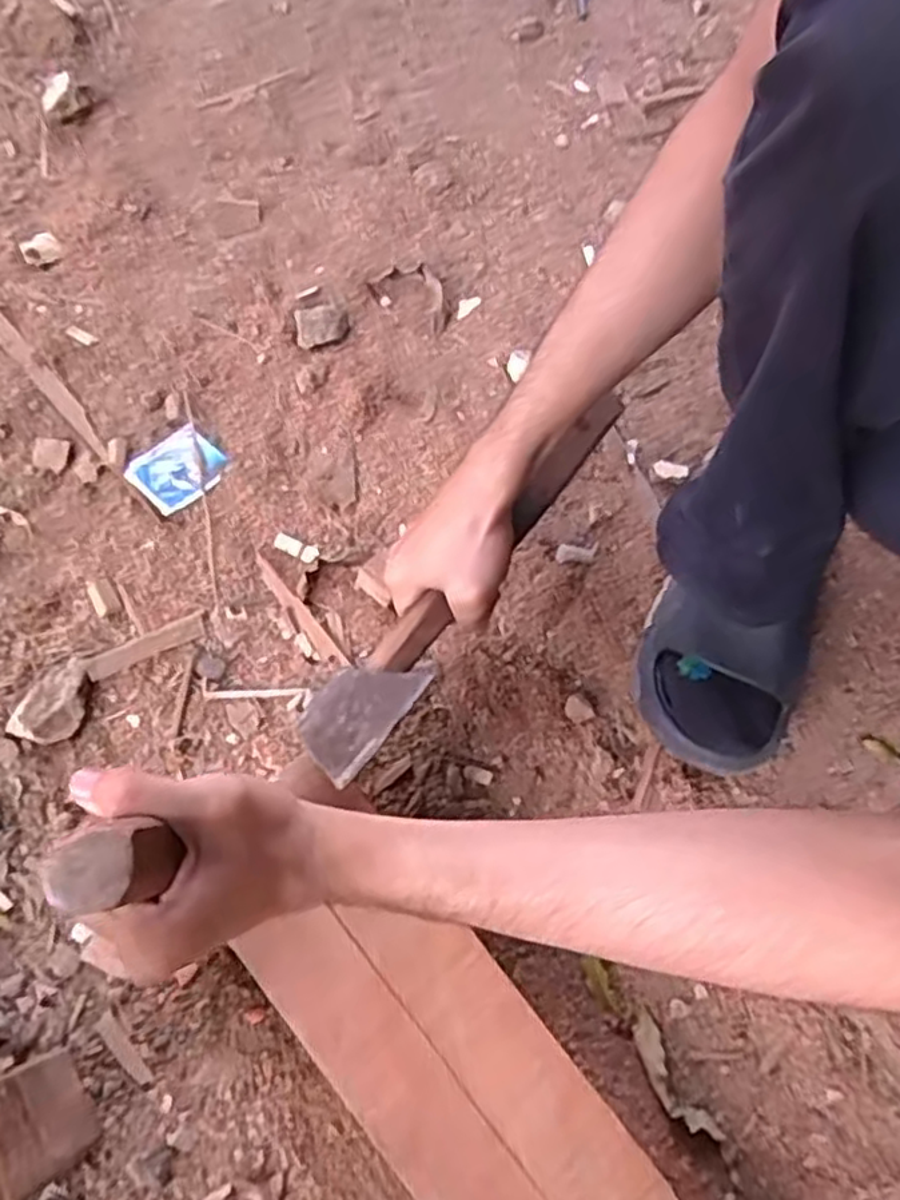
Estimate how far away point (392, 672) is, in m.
0.49
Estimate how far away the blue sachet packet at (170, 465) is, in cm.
65.4
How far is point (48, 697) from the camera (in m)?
0.57
